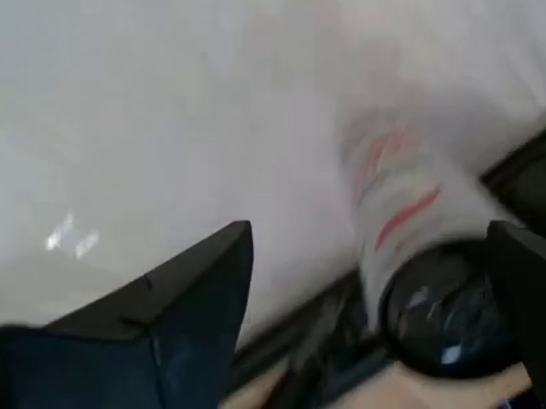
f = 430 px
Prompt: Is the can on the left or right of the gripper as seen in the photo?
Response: Right

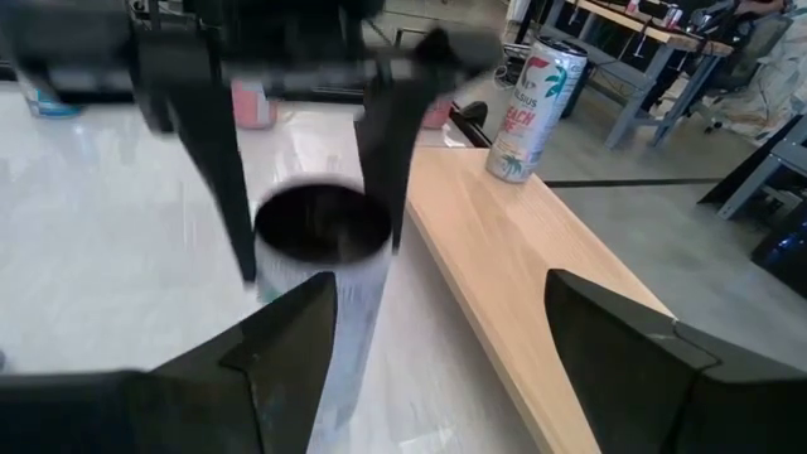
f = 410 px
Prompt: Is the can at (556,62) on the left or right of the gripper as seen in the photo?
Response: Right

